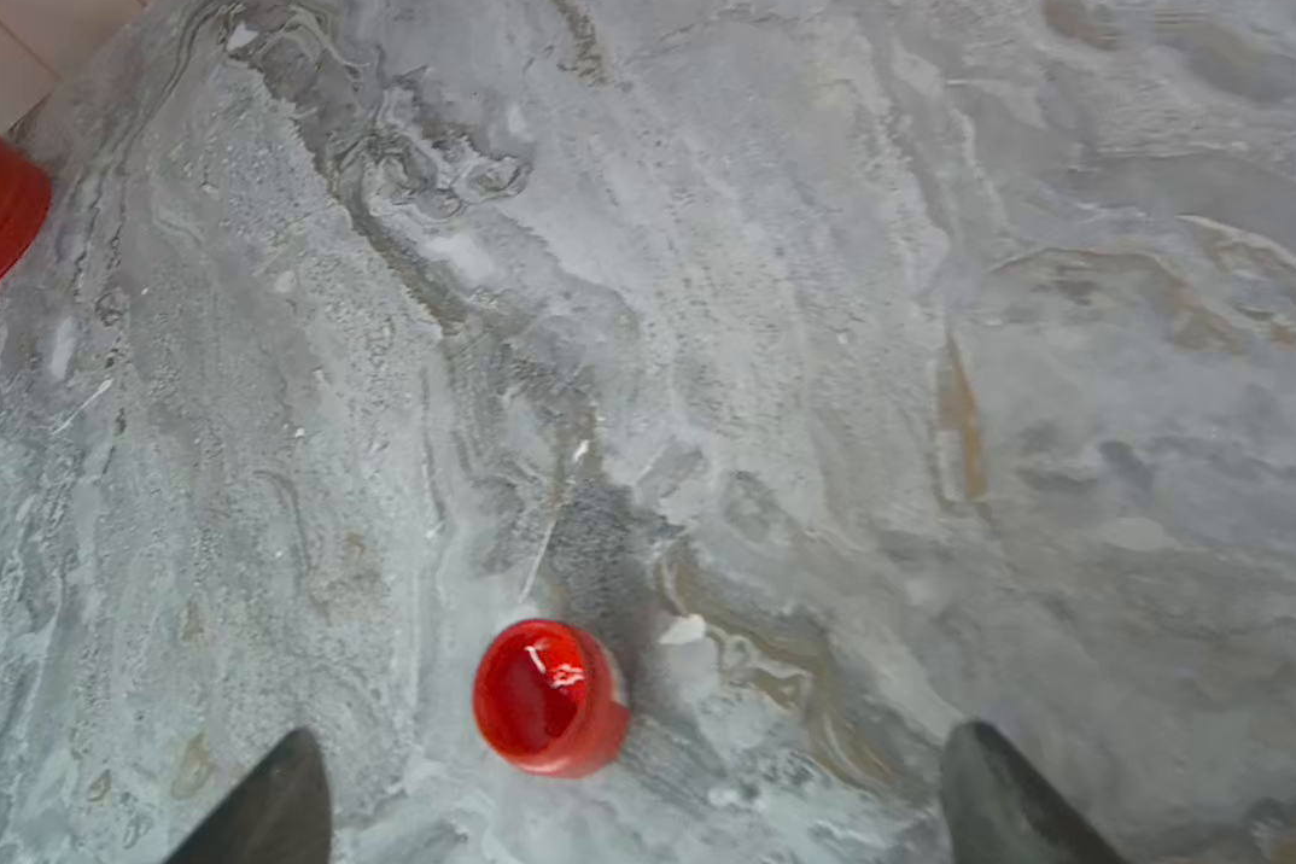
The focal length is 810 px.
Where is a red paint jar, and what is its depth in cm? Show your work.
Location: (550, 688)
Opposite edges: (477, 672), (626, 728)
Size in the image = √((626 − 477)² + (728 − 672)²) = 159 px
Real size ≈ 4.0 cm
Distance from the camera = focal length × real size ÷ size in the image = 810 × 4.0 ÷ 159 = 20.4 cm
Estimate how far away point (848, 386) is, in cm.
24.5
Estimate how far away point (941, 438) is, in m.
0.23
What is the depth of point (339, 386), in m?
0.30
